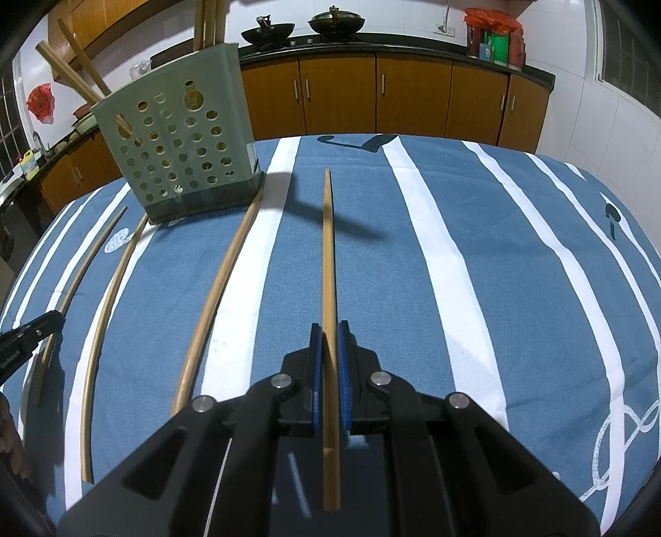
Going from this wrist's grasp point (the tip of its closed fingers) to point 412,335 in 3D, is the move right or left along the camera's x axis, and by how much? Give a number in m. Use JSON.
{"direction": "right", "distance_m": 0.045}

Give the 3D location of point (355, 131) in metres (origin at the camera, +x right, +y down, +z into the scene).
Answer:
(0.149, -0.765, 1.259)

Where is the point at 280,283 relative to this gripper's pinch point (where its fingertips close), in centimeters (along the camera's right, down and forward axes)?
(-3.2, -2.7, 3.0)

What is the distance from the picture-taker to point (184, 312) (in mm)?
148

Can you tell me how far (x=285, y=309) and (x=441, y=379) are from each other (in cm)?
9.6

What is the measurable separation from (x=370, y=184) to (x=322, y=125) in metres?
1.22

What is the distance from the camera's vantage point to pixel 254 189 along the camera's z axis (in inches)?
8.49

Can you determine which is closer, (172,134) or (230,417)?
(230,417)

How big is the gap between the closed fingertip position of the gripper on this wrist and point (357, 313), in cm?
2.3

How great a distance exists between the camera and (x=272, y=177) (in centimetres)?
24.9

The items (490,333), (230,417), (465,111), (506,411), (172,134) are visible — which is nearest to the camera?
(230,417)

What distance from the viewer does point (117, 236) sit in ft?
0.71

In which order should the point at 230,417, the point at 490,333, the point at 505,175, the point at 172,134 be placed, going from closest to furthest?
1. the point at 230,417
2. the point at 490,333
3. the point at 172,134
4. the point at 505,175

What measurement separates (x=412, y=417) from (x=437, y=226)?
0.16 m

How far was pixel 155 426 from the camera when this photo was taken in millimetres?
98

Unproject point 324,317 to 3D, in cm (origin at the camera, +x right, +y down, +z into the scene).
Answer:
(-0.2, 2.7, 13.8)

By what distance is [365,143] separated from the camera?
29.2 centimetres

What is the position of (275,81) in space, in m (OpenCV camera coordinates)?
(-0.271, -0.959, 1.013)

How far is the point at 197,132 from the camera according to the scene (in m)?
0.16

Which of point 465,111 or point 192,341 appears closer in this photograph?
point 192,341

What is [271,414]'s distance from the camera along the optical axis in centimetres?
6.3

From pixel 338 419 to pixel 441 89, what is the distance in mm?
1509

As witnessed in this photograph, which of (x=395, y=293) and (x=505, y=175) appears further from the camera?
(x=505, y=175)

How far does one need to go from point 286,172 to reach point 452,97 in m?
1.36

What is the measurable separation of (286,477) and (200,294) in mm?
126

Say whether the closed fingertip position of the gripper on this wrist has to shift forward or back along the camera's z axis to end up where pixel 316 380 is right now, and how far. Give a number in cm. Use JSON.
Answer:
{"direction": "back", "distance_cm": 4.6}

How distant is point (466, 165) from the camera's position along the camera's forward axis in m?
0.26
